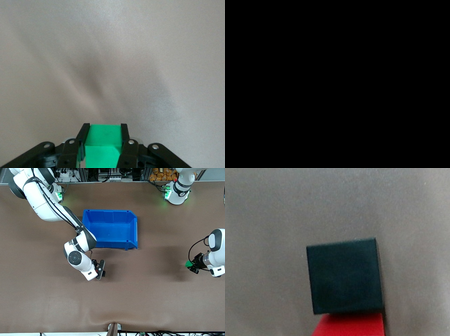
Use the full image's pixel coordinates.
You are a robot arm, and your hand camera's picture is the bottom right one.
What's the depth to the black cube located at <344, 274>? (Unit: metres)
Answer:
0.13
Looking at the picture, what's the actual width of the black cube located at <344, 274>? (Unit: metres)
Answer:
0.03
